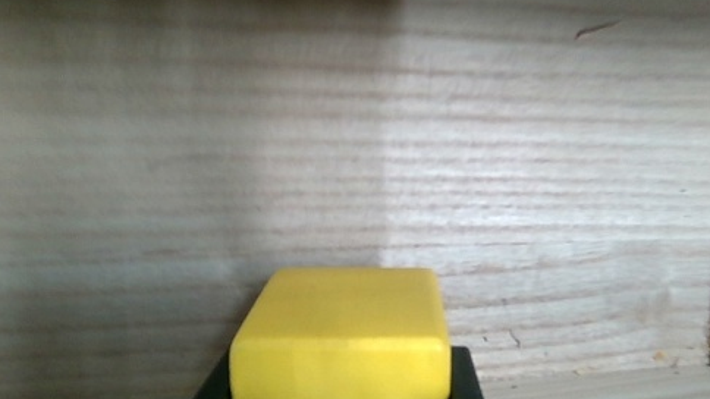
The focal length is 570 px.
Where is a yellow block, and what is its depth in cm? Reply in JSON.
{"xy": [342, 351], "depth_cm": 12.4}
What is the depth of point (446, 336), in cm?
12.8
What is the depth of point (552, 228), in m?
0.214
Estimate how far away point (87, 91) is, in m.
0.184
